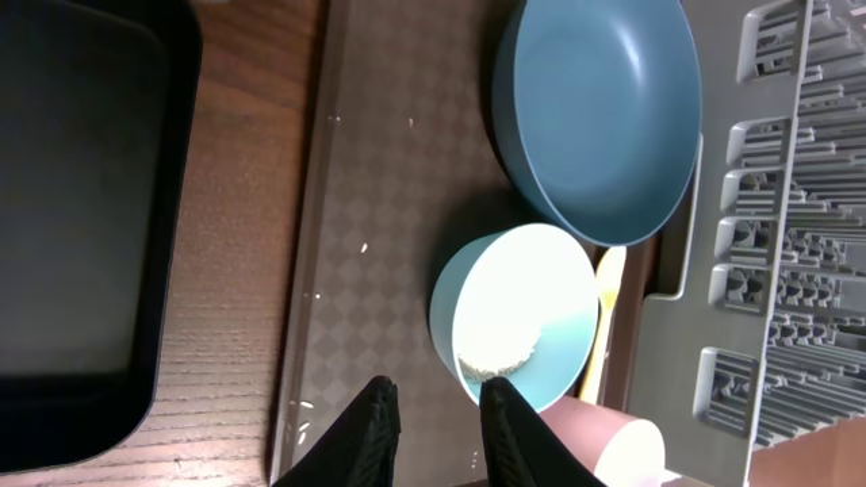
Which direction, right or left, would a robot push the pale blue bowl at (528,263) to get it to the black tray at (100,56)?
left
Moving the gripper 300mm ahead, are its fingertips carried past the black tray at (100,56)? True or false?
True
Camera-relative depth: does the pale blue bowl at (528,263) move closer or farther to get to the black tray at (100,56)?
closer
To land on the black tray at (100,56), should the pale blue bowl at (528,263) move up or down on screen?
up
